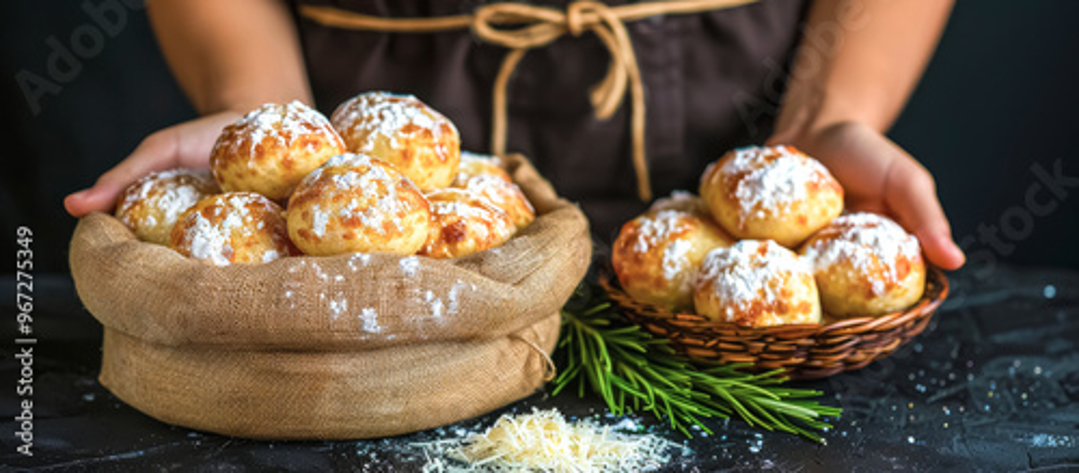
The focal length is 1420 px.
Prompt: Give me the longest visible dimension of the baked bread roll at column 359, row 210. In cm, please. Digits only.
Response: 6.0

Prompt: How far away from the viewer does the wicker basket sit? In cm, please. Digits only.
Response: 66.4

